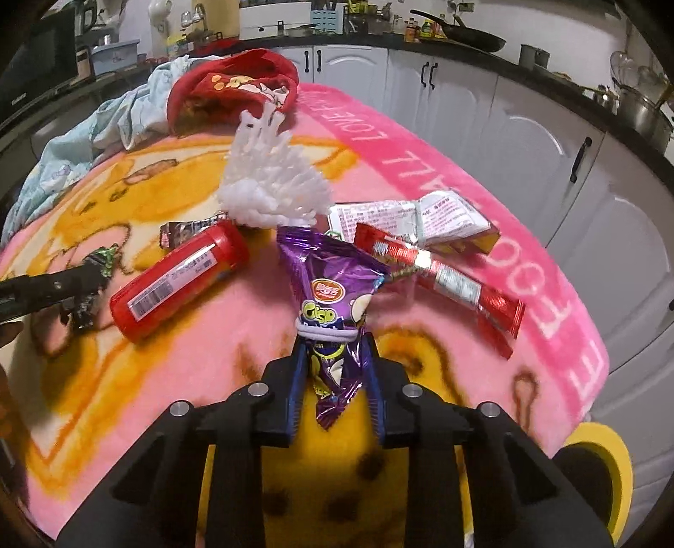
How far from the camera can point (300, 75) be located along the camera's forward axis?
105.5cm

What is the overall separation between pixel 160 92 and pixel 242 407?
0.531 meters

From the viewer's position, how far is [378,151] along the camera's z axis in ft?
0.880

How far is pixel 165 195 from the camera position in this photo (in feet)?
0.692

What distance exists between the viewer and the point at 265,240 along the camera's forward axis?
171 mm

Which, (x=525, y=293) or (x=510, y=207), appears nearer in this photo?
(x=525, y=293)

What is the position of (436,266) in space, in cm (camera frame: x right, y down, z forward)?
(5.2, -0.4, 13.0)

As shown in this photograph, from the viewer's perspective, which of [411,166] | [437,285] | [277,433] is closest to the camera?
[277,433]

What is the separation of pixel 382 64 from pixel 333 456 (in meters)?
1.590

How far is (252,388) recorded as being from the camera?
7.7 centimetres

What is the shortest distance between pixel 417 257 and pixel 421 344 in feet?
0.150

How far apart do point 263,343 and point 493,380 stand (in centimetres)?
12.3

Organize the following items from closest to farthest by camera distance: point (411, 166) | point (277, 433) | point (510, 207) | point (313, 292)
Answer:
point (277, 433)
point (313, 292)
point (411, 166)
point (510, 207)

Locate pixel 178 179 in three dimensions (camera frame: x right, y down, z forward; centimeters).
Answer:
(-16.8, -10.1, 22.9)

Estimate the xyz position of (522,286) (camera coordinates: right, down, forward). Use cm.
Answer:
(13.3, 0.9, 15.2)

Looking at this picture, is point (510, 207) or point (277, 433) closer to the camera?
point (277, 433)

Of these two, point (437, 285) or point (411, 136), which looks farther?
point (411, 136)

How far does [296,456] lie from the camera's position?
3.56 inches

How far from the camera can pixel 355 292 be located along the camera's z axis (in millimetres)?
100

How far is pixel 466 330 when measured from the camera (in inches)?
5.16

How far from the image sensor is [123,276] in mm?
147

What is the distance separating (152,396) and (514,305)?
205 millimetres

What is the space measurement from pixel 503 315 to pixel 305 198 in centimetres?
12.0
